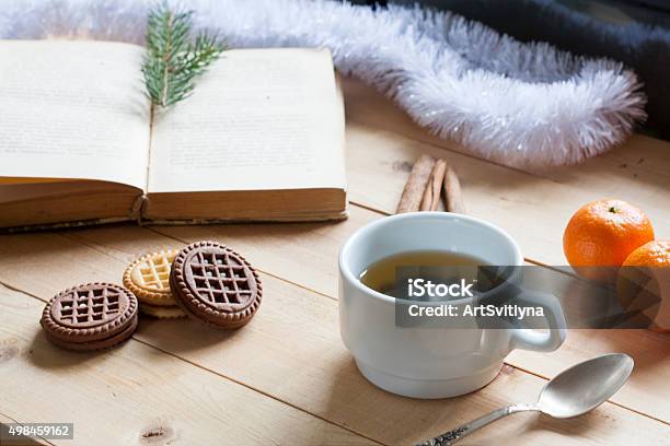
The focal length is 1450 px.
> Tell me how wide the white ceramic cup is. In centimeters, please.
9.3 cm
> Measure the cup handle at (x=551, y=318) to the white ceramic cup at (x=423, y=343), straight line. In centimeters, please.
6.1 cm
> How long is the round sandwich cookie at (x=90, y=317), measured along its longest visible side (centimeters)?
5.0 cm
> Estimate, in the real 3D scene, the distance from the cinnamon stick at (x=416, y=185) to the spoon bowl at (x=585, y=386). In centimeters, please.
20.7 cm
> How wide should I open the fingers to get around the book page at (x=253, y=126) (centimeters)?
12.3 cm
